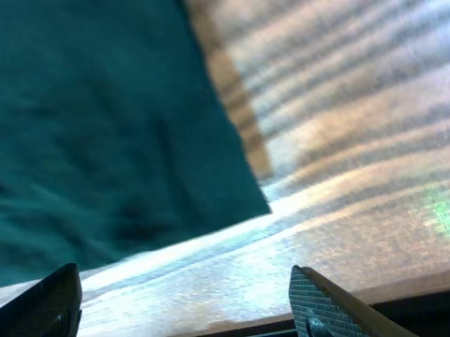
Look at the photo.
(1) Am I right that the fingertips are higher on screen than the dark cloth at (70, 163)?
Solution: No
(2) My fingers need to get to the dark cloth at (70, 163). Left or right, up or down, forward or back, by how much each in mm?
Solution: Left by 42 millimetres, up by 29 millimetres and forward by 24 millimetres
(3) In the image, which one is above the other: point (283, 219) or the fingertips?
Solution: Point (283, 219)
